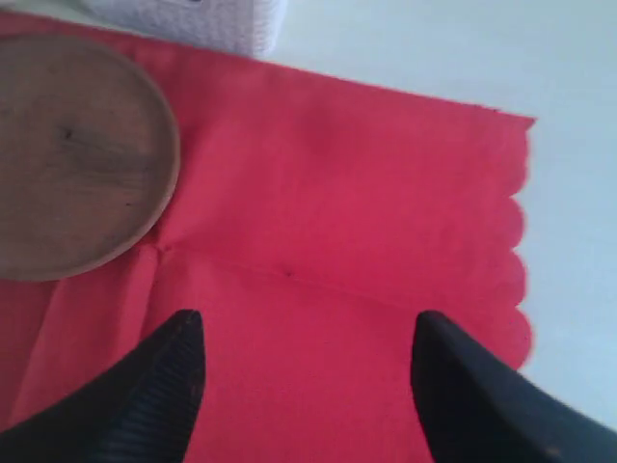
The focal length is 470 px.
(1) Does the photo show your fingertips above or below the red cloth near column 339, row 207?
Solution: below
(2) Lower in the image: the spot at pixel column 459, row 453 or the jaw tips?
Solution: the spot at pixel column 459, row 453
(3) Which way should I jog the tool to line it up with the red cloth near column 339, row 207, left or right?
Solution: right
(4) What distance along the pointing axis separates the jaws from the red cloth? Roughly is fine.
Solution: approx. 17 cm
